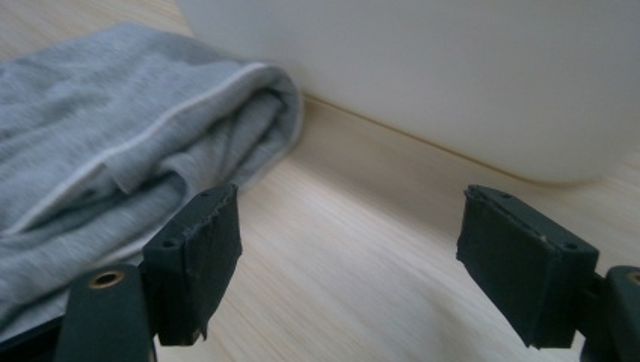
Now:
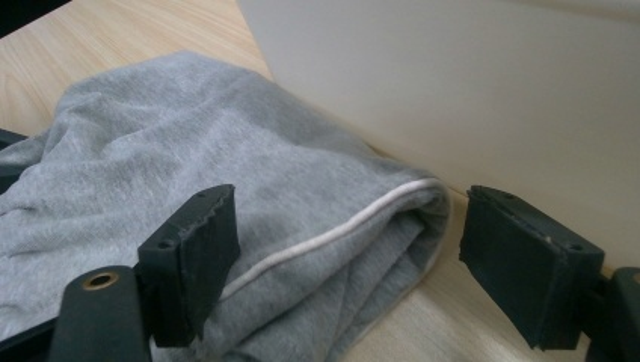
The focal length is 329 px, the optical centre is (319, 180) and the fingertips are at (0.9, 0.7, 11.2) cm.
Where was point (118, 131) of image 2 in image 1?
[58, 78]
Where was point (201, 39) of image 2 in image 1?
[139, 16]
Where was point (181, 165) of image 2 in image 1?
[114, 97]
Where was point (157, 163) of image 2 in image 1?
[94, 98]
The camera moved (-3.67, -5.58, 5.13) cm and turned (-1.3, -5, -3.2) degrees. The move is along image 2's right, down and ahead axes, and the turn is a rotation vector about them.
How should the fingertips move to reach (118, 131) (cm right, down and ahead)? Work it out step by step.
Match in image 1: (58, 78)
Lens distortion: small
Corrected for the turn = (58, 78) rotated by (1.3, 5, 3.2) degrees = (106, 63)
Disparity in y = 63 - 131 = -68 px
Pixels from centre = 63 - 180 = -117 px
Depth = (focal length · move down - pixels from centre · move ahead) / disparity = (329 · (-5.58) - (-117) · 5.13) / (-68) = (-1835.82 - (-600.21)) / (-68) = -1235.61 / (-68) = 18.2 cm
Right of the camera = (x - centre x) · depth / focal length = (118 - 319) · 18.2 / 329 = -11.1 cm
Down from the camera = (y - centre y) · depth / focal length = (131 - 180) · 18.2 / 329 = -2.7 cm
From the fingertips = (right, down, depth) - fingertips = (-11.1, -2.7, 18.2) - (0.9, 0.7, 11.2) = (-12.0, -3.4, 7.0) cm
Would the fingertips close on that exact spot? no
